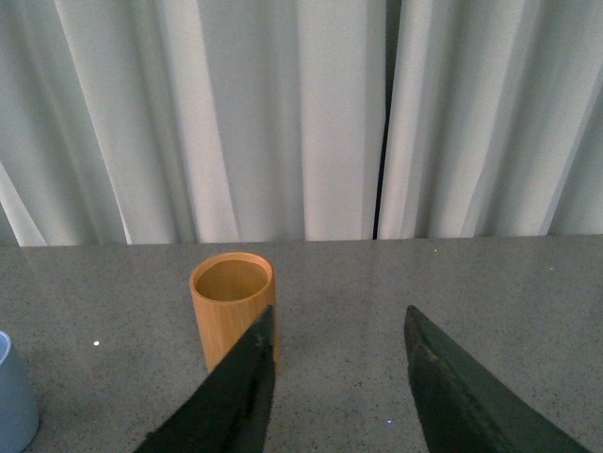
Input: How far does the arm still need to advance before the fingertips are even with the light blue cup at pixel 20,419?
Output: 12.9 cm
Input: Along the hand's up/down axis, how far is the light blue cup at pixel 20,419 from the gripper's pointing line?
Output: 24.5 cm down
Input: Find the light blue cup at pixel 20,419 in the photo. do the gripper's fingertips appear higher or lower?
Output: higher
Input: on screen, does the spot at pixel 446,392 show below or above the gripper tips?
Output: below
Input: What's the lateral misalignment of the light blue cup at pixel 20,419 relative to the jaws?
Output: 26.3 cm to the left
